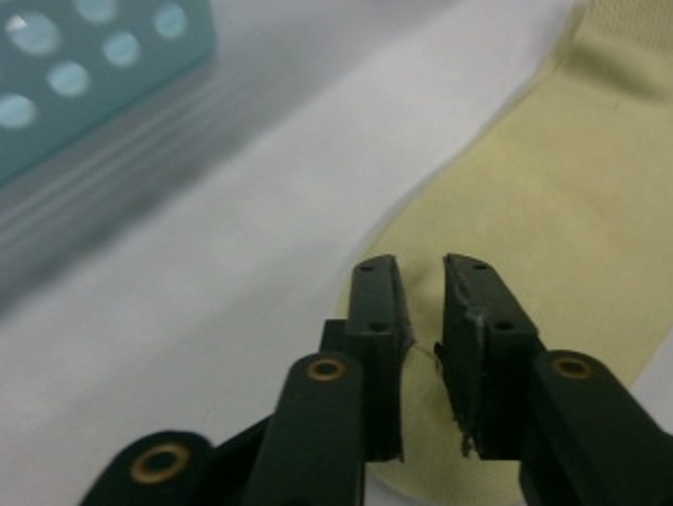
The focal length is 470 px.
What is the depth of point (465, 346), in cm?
8.3
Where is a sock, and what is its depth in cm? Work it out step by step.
Position in the image: (654, 148)
Endpoints: (471, 146), (667, 331)
Apparent size = sqrt((667 - 471)^2 + (331 - 146)^2) = 270 px
Real size: about 8.2 cm
Distance = focal length * real size / apparent size = 470 * 8.2 / 270 = 14.3 cm
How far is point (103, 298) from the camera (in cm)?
12.6
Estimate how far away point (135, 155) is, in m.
0.138
